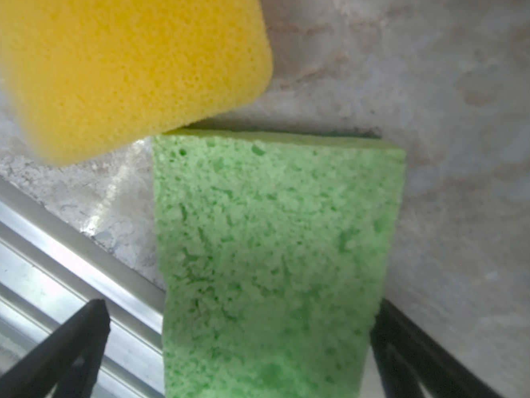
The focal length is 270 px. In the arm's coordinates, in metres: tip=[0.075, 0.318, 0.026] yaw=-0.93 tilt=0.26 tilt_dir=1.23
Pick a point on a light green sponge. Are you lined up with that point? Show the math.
Light green sponge: at (272, 245)
Where the gripper would land: (234, 314)
Gap right in the picture ≈ 0.013 m
Gap up in the picture ≈ 0.029 m
Picture right, in the arm's axes = (cos(yaw), sin(yaw)) = (cos(-0.93), sin(-0.93)) = (0.598, -0.802)
Picture up, in the arm's axes = (-sin(yaw), cos(yaw)) = (0.802, 0.598)
Move = gap right × picture right + gap up × picture up = 0.013 × (0.598, -0.802) + 0.029 × (0.802, 0.598) = (0.031, 0.007) m
Target = tip + move = (0.075, 0.318) + (0.031, 0.007) = (0.106, 0.325) m
Distance to move = √(0.031² + 0.007²) = 0.032 m
Lined up (within 0.02 m)? 0.032 ≥ 0.02, so no
